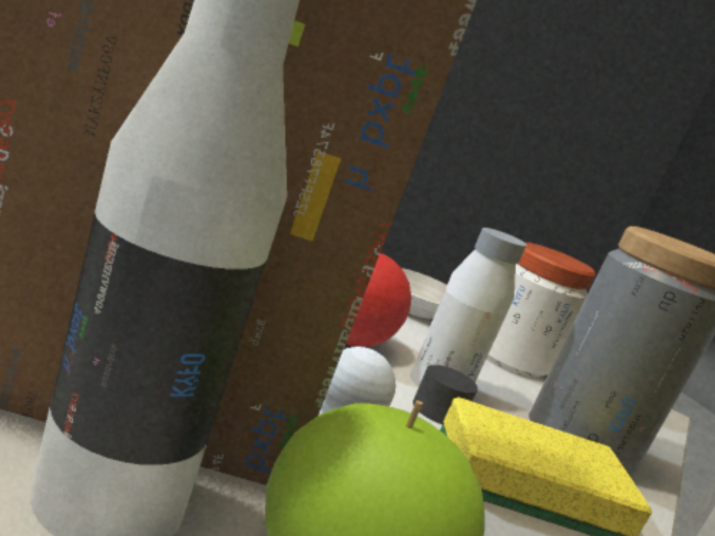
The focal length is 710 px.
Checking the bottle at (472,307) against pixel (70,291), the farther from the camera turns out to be the bottle at (472,307).
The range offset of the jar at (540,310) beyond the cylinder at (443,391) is 0.126 m.
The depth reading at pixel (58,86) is 0.260 m.
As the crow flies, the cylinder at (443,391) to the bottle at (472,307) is 0.061 m.
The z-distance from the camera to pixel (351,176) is 0.278 m.
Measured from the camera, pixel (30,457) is 0.276 m away.
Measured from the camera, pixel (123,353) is 0.220 m away.
